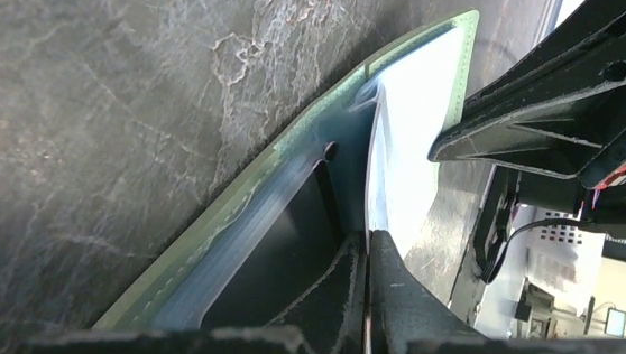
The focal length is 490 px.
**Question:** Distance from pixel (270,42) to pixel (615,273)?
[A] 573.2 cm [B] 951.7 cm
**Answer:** [A] 573.2 cm

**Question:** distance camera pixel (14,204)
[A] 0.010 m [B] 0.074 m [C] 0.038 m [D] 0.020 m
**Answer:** [B] 0.074 m

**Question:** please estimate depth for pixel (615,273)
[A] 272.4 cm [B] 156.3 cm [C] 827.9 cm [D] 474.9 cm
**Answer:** [D] 474.9 cm

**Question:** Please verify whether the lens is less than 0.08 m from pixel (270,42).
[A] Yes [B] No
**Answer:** [B] No

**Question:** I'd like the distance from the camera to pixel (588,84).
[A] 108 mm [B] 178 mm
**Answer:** [B] 178 mm

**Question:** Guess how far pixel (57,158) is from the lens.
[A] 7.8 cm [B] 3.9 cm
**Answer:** [A] 7.8 cm

